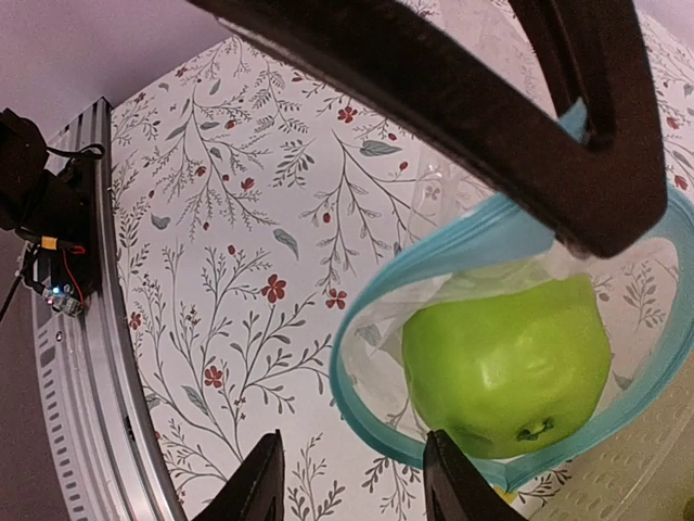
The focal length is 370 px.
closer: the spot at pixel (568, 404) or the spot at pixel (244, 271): The spot at pixel (568, 404)
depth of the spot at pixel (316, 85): 13 in
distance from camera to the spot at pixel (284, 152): 12 in
